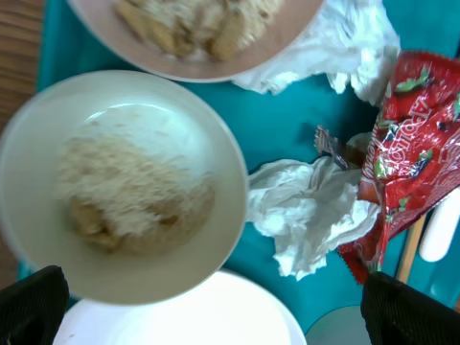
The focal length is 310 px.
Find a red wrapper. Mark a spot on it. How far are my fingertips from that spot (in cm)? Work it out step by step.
Where the fingertips would meet: pixel (212, 283), depth: about 9.5 cm
Red wrapper: pixel (421, 144), depth: about 15.2 cm
Forward = object depth - fingertip depth = 15.2 - 9.5 = 5.7 cm
Right of the fingertips: about 10.2 cm
Down from the fingertips: about -4.8 cm
Straight-line distance = sqrt(forward^2 + right^2 + down^2) = sqrt(5.7^2 + 10.2^2 + (-4.8)^2) = 12.6 cm
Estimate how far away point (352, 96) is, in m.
0.192
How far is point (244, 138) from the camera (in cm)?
19.4
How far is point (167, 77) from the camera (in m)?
0.136
